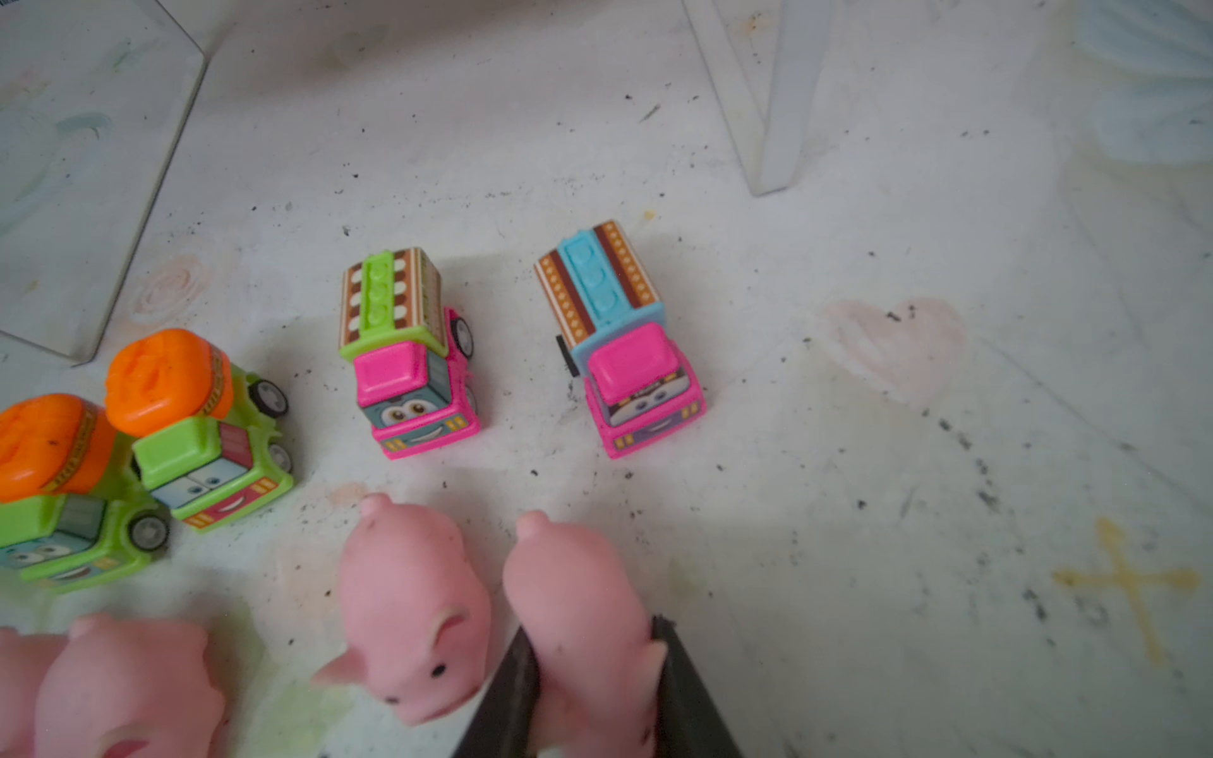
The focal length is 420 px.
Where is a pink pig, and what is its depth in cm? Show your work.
Pixel: (410, 590)
Endpoints: (339, 596), (489, 631)
Span in pixels = sqrt((489 - 339)^2 + (631 - 596)^2) = 154 px
Actual span: about 3.5 cm
Distance = focal length * actual span / span in pixels = 420 * 3.5 / 154 = 9.5 cm
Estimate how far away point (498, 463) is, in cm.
12.9
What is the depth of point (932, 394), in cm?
11.3
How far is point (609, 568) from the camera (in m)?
0.086
